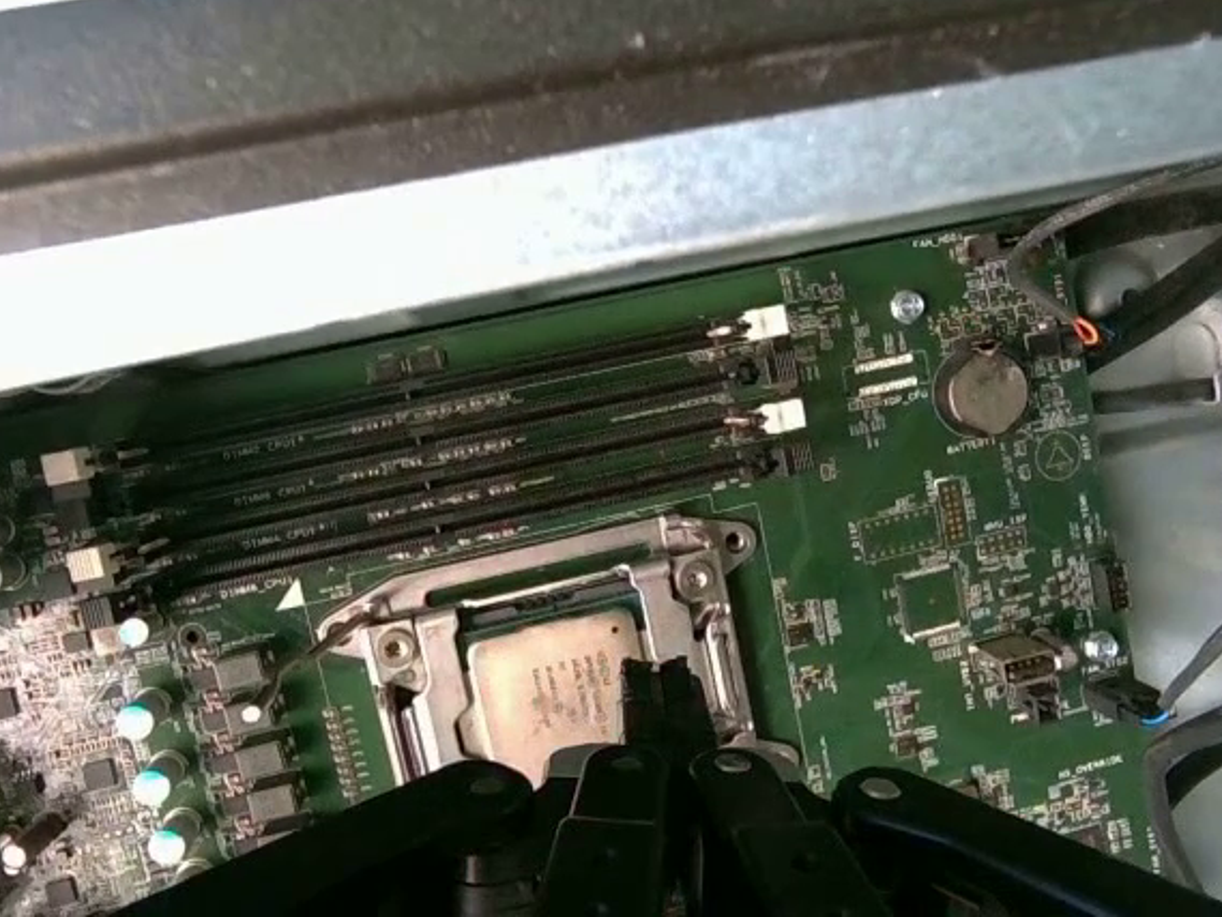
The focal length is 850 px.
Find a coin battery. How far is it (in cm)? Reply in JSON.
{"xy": [982, 389], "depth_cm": 20.5}
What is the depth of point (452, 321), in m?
0.20
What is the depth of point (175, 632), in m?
0.19
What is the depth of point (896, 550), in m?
0.21
